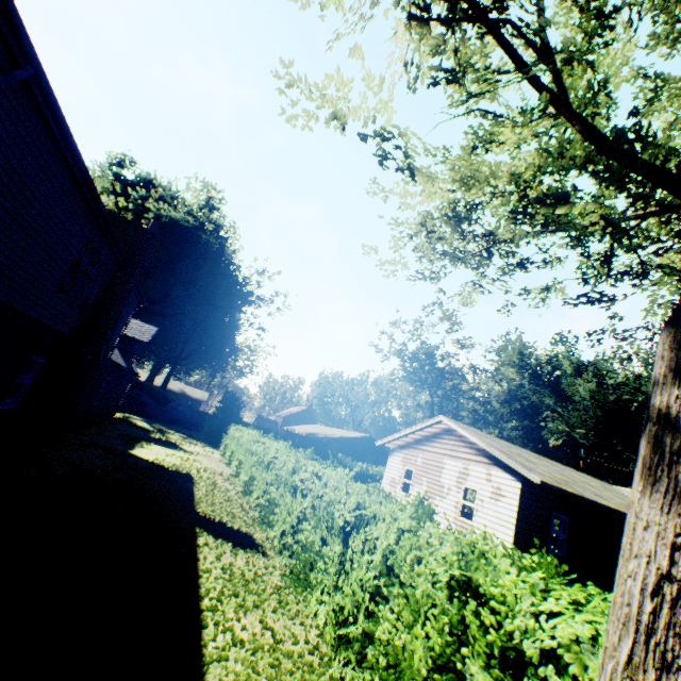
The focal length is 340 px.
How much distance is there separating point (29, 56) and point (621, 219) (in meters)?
7.98

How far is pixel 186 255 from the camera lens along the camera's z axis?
140 ft

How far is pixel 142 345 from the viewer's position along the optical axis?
83.9 ft

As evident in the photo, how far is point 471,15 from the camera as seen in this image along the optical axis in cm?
212

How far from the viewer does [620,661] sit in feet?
7.27

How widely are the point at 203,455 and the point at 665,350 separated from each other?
22.8 meters

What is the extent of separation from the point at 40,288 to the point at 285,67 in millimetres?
9234

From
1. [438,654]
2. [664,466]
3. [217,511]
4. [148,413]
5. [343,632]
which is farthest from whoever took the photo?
[148,413]

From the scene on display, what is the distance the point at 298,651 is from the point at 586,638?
4081 millimetres

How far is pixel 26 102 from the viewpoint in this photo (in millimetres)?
5953

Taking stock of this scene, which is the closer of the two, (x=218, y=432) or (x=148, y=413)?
(x=218, y=432)

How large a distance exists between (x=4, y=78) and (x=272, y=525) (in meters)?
11.8

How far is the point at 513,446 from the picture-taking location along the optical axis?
20203 millimetres

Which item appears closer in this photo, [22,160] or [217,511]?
[22,160]

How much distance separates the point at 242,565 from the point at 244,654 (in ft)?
9.31

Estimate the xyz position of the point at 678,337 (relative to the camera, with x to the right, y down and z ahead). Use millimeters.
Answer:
(2810, -22, 2832)

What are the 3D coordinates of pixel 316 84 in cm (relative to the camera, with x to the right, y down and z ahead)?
(-24, -255, 340)

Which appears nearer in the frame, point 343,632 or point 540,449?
point 343,632

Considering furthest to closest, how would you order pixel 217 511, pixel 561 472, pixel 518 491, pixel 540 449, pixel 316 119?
pixel 540 449 → pixel 561 472 → pixel 518 491 → pixel 217 511 → pixel 316 119

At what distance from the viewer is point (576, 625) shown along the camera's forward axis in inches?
117

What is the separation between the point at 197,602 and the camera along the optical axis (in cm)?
558

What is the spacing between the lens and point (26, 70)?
5270mm

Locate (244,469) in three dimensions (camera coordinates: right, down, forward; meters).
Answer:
(-4.55, 6.10, 16.08)
